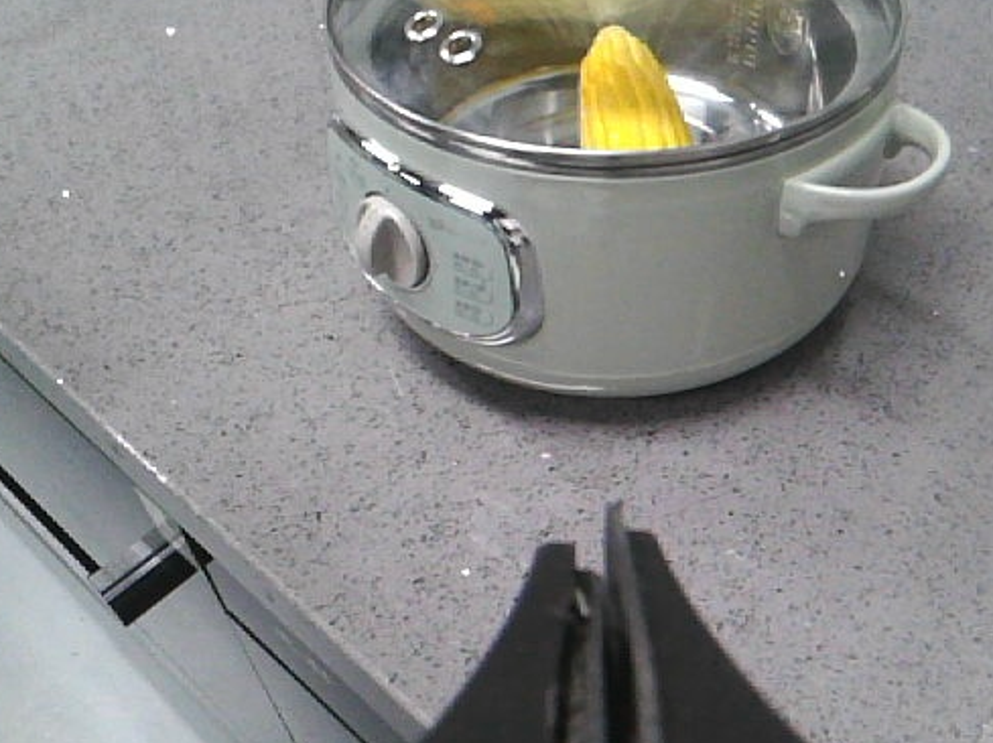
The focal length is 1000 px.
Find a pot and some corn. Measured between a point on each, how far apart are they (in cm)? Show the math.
Pot: pixel (561, 264), depth: about 36.4 cm
Corn: pixel (630, 110), depth: about 43.9 cm
Offset in the image plane: about 7.9 cm
Depth offset = 43.9 - 36.4 = 7.5 cm
Total distance = sqrt(offset in the image plane^2 + depth offset^2) = sqrt(7.9^2 + 7.5^2) = 10.9 cm
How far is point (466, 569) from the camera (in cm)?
38.6
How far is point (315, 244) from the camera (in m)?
0.523
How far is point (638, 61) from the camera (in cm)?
46.3
